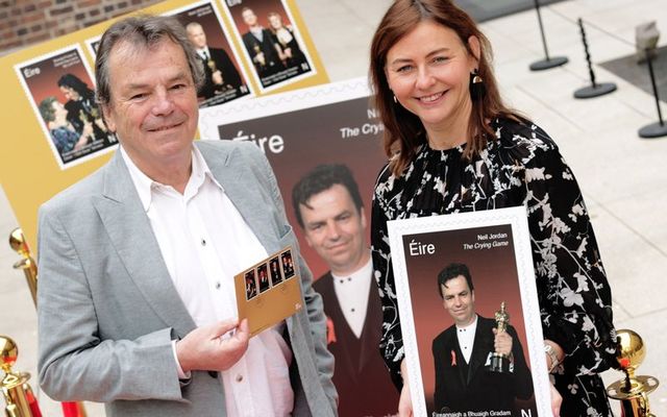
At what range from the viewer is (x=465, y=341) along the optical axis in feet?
8.55

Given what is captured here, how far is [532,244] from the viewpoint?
269 cm

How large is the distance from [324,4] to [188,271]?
35.7 ft

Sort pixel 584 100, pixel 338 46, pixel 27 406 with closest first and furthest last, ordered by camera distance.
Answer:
pixel 27 406
pixel 584 100
pixel 338 46

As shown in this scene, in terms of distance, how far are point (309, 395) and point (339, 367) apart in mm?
1430

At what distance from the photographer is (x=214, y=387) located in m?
2.98

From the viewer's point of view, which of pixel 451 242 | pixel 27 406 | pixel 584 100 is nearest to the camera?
pixel 451 242

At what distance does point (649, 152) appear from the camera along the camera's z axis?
774 centimetres

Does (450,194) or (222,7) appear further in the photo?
(222,7)

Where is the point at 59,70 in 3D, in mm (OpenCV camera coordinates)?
(-1122, -567, 4664)

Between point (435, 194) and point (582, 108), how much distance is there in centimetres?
625

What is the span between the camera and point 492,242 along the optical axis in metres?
2.57

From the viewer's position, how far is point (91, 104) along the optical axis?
4.72m

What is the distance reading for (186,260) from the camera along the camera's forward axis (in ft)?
9.71

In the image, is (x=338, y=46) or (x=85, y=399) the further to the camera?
(x=338, y=46)

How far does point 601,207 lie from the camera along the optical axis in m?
7.17

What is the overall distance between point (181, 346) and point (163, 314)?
107 mm

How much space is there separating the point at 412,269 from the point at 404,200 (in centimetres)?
30

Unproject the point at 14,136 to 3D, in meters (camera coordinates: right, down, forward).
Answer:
(-1.29, -0.29, 4.59)

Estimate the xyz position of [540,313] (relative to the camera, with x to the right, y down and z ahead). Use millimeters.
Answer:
(493, 250, 2709)

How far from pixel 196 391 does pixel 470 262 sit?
2.76 ft

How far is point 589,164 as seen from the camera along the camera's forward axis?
7.83 meters
